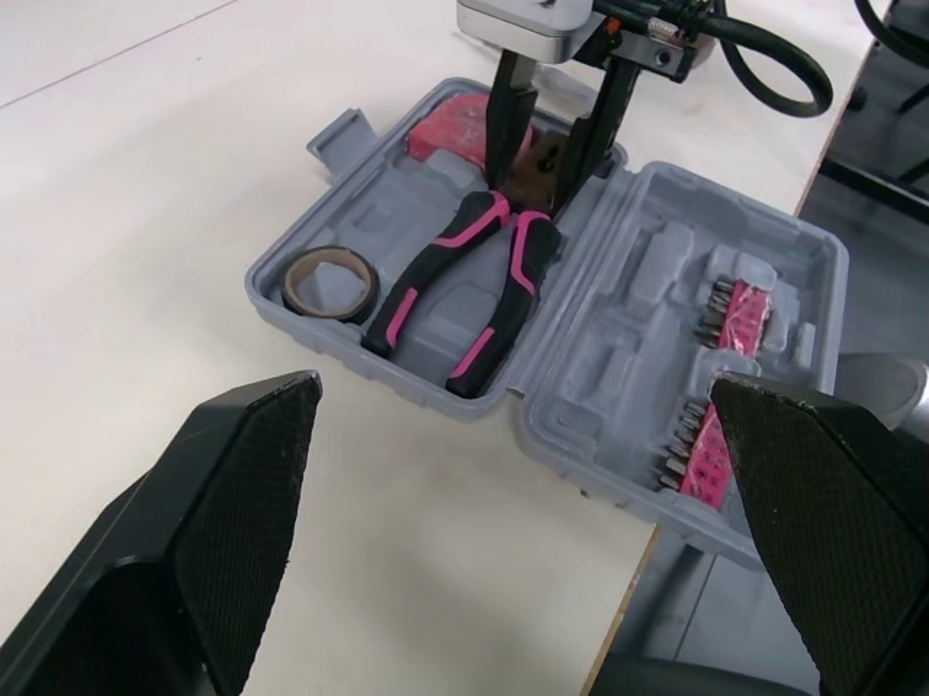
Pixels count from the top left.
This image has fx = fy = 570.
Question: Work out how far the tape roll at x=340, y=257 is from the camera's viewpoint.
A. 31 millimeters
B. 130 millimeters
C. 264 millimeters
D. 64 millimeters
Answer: C.

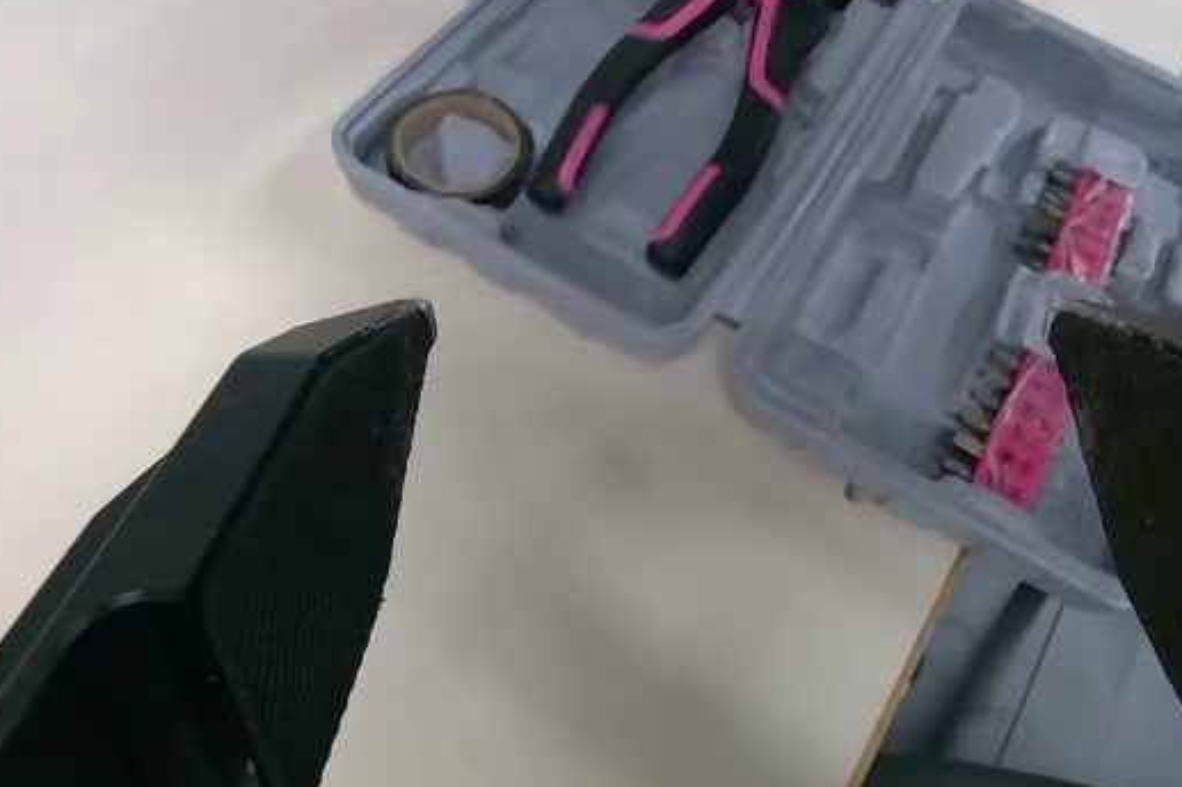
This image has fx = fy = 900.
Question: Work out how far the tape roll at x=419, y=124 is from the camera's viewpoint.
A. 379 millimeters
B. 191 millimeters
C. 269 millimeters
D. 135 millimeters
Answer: C.

